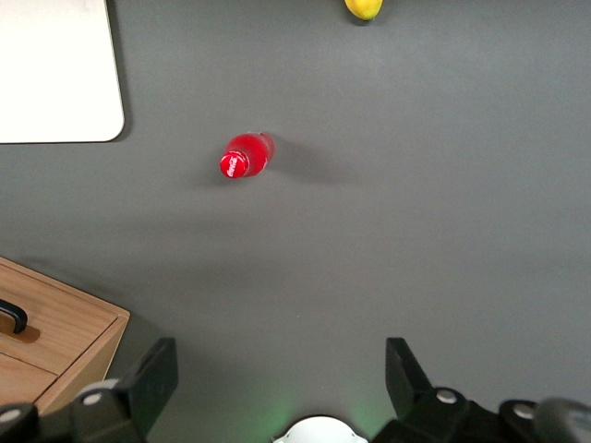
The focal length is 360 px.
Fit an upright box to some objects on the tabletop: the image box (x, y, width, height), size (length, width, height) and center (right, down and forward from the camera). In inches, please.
1. red bottle: [220, 133, 54, 46], [2.0, 1.6, 7.2], [-2.1, -3.6, 18.0] in

